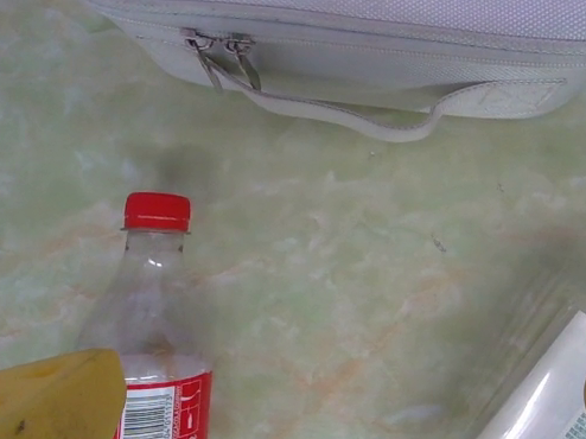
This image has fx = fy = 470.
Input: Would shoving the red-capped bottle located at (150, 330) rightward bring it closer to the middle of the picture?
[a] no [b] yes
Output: [b] yes
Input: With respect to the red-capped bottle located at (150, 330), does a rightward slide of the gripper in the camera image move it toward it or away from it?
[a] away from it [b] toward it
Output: [a] away from it
